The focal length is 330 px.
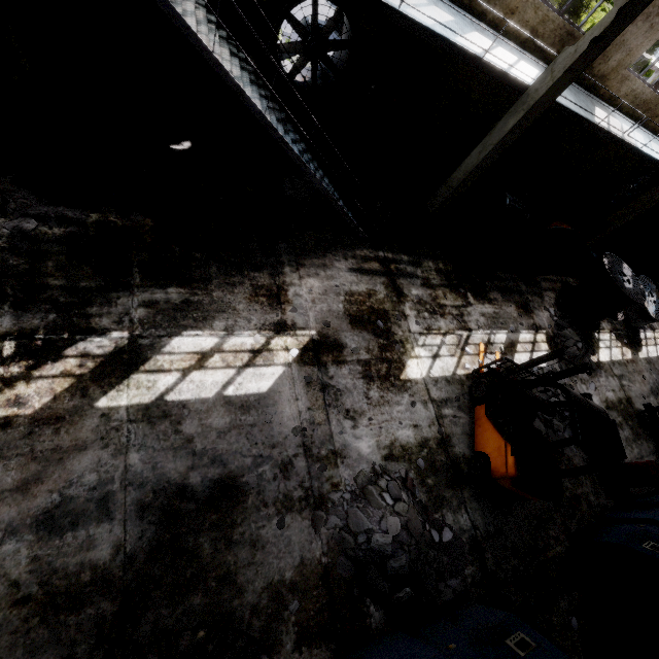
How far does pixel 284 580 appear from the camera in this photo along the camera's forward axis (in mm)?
4902

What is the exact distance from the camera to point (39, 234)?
5.56 m

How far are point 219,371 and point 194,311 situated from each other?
1.25 m

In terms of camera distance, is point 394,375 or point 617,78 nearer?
point 394,375

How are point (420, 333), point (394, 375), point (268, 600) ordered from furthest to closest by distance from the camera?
1. point (420, 333)
2. point (394, 375)
3. point (268, 600)

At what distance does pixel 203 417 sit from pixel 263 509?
1.74 metres

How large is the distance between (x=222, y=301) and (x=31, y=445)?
3.50 m

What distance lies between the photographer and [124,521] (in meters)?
4.42

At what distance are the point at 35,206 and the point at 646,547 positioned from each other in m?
13.2

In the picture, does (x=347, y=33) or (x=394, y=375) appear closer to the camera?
(x=394, y=375)

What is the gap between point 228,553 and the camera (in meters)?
4.75

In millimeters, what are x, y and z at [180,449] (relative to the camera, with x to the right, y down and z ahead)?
(-2288, 1844, 5066)

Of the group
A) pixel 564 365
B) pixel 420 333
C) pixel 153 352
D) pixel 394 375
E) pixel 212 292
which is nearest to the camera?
pixel 153 352

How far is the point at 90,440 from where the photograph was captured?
4648 mm

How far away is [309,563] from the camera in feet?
16.8

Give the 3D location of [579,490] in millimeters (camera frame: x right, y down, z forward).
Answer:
(6376, 4115, 8414)

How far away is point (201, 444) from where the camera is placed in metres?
5.22

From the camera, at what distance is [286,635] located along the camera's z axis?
4.63 meters

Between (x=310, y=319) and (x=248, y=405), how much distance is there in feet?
7.54

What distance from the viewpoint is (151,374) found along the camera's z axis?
211 inches

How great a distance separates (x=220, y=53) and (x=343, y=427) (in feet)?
21.2

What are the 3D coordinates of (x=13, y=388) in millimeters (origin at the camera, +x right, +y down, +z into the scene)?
(-4348, 816, 4539)
